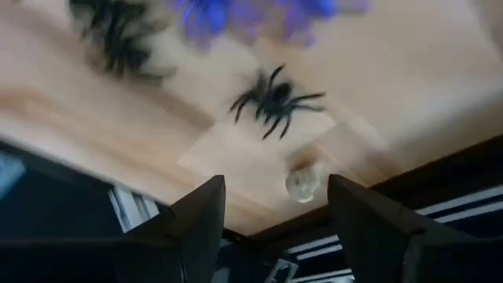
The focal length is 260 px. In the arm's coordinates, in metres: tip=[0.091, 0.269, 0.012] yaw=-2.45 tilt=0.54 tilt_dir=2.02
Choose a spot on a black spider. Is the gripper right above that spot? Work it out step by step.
Black spider: pixel (275, 101)
Spot straight below the gripper: (284, 152)
Offset right in the picture ≈ -0.006 m
Offset up in the picture ≈ 0.031 m
Picture right, in the arm's axes = (cos(yaw), sin(yaw)) = (cos(-2.45), sin(-2.45)) = (-0.770, -0.638)
Picture up, in the arm's axes = (-sin(yaw), cos(yaw)) = (0.638, -0.770)
Move = offset right × picture right + offset up × picture up = -0.006 × (-0.770, -0.638) + 0.031 × (0.638, -0.770) = (0.024, -0.020) m
Target = tip + move = (0.091, 0.269) + (0.024, -0.020) = (0.115, 0.249) m
Distance to move = √(0.024² + (-0.020)²) = 0.031 m
Lined up (within 0.02 m)? 0.031 ≥ 0.02, so no
